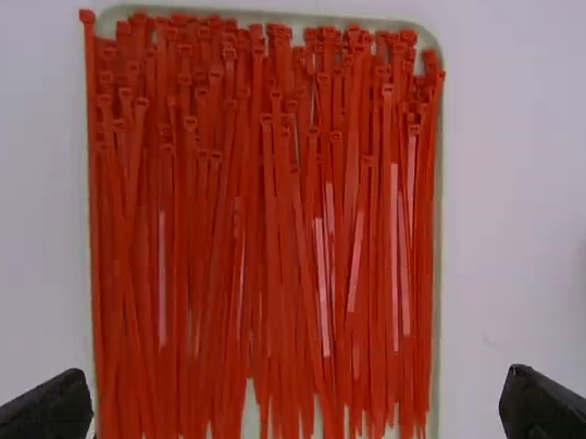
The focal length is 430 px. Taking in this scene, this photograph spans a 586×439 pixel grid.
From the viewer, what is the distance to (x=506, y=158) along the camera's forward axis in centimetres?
35.0

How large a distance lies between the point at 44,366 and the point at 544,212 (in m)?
0.411

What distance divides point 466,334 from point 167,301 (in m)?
0.241

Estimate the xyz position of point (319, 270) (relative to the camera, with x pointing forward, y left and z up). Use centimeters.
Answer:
(32.0, -2.0, -3.8)

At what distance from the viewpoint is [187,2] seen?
1.026ft

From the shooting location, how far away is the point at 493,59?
1.142 ft

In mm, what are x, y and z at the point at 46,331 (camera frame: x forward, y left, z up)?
(301, 177, -81)

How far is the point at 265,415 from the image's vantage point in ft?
1.053

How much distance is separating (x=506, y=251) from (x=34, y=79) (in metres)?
0.384

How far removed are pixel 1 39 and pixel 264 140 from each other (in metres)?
0.194

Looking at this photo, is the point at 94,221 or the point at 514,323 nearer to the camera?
the point at 94,221

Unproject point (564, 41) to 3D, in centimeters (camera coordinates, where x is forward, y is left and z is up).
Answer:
(35.7, -22.8, 14.9)

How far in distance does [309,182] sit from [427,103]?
0.359 ft

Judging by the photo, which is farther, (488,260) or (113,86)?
(488,260)

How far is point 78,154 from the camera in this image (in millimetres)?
304

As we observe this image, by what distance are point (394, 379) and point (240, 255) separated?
15.7 centimetres

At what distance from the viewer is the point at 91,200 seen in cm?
29.7

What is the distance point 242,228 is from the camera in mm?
312

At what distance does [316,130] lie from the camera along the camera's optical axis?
319 mm

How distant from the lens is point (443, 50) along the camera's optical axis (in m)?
0.342
